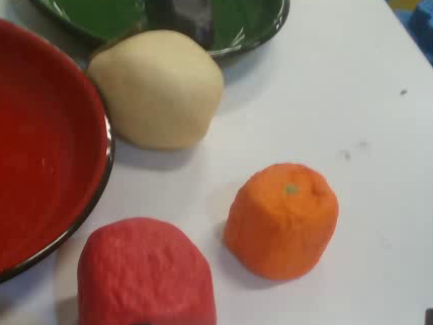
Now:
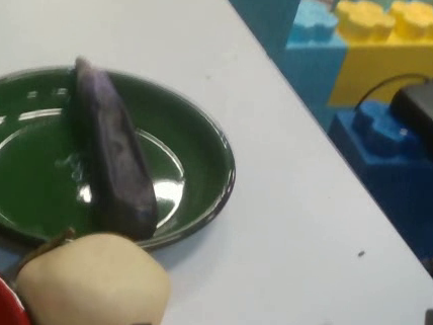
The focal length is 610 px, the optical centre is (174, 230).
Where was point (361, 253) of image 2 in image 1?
[403, 92]
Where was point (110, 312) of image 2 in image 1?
[170, 88]
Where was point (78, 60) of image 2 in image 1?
out of view
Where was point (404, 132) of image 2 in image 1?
out of view
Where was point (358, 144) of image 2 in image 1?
hidden
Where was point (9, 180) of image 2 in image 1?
[78, 3]
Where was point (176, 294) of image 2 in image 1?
[226, 106]
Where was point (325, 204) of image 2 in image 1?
[373, 50]
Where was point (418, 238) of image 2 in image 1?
out of view
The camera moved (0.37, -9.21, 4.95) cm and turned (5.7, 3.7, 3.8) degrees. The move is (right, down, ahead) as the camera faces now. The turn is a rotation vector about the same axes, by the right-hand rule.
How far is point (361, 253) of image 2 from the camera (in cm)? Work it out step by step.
Same point in image 1: (403, 92)
Lens distortion: small
Corrected for the turn = (403, 92) rotated by (-5.7, -3.7, -3.8) degrees = (348, 144)
Parallax in y = 144 - 253 = -109 px
Pixels from centre = 144 - 230 = -86 px
Depth = (focal length * move down - pixels from centre * move ahead) / parallax = (610 * (-9.21) - (-86) * 4.95) / (-109) = (-5618.1 - (-425.7)) / (-109) = -5192.4 / (-109) = 47.6 cm
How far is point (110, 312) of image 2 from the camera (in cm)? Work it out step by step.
Same point in image 1: (170, 88)
Lens distortion: small
Corrected for the turn = (170, 88) rotated by (-5.7, -3.7, -3.8) degrees = (124, 152)
Parallax in y = 152 - 312 = -160 px
Pixels from centre = 152 - 230 = -78 px
Depth = (focal length * move down - pixels from centre * move ahead) / parallax = (610 * (-9.21) - (-78) * 4.95) / (-160) = (-5618.1 - (-386.1)) / (-160) = -5232 / (-160) = 32.7 cm
